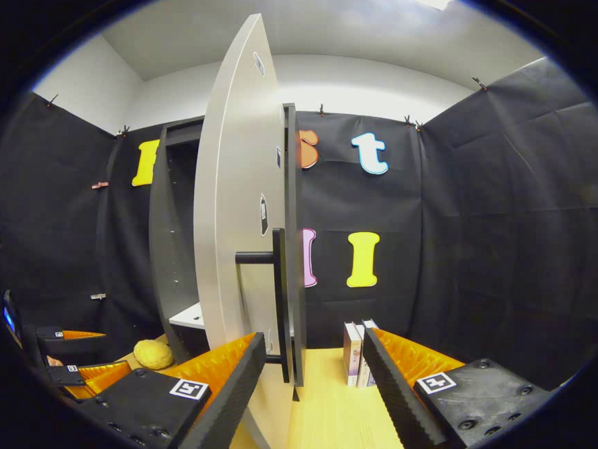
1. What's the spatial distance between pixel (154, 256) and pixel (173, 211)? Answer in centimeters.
Around 17.3 centimeters.
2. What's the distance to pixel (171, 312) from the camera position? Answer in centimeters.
Around 51.1 centimeters.
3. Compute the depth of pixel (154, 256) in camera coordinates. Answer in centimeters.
Around 48.6 centimeters.
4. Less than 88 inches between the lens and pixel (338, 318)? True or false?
True.
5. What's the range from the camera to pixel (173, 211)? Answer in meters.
Around 0.589 meters.
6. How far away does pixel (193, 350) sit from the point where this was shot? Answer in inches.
Around 22.1 inches.
